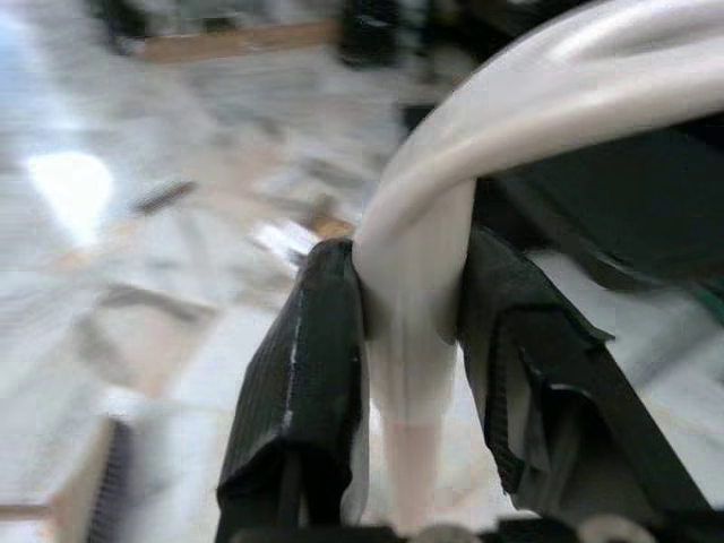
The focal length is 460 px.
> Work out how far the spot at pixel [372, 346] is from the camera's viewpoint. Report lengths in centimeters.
8.9
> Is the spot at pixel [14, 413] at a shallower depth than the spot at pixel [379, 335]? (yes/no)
No.
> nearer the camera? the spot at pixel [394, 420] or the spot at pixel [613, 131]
spot at pixel [613, 131]
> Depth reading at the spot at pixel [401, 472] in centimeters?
12.3
